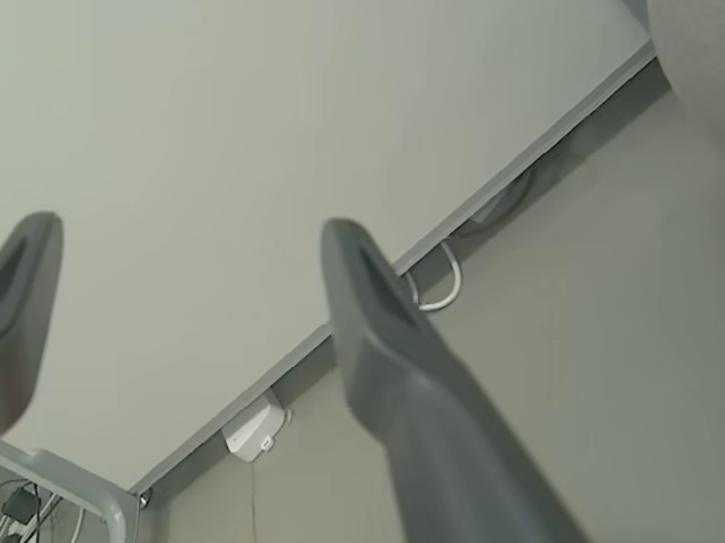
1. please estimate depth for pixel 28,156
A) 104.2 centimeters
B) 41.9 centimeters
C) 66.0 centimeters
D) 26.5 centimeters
C
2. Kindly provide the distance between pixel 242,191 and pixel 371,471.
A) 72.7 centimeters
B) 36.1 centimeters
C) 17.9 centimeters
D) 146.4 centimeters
B
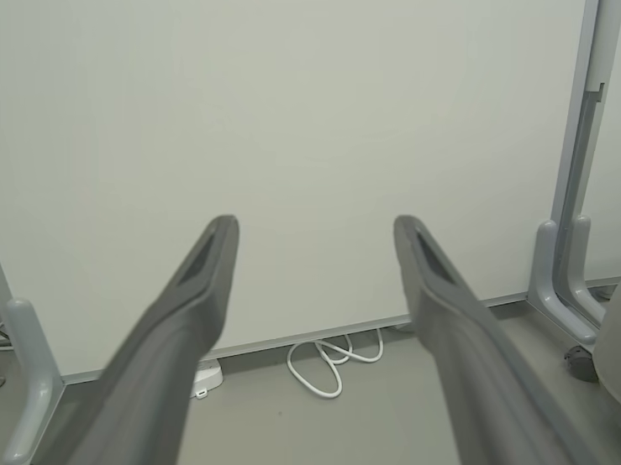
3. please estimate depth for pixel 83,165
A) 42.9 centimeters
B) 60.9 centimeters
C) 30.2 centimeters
B
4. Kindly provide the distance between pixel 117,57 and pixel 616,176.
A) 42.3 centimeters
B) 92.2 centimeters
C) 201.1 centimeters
B
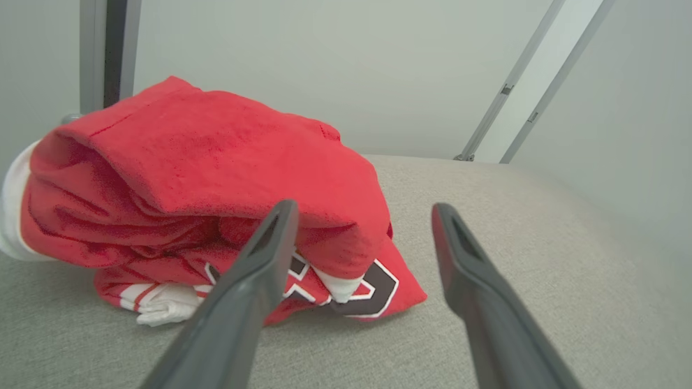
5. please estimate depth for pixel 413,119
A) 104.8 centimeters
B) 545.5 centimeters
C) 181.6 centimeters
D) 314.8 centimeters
A
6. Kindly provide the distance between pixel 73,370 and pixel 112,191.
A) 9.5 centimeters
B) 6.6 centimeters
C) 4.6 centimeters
A
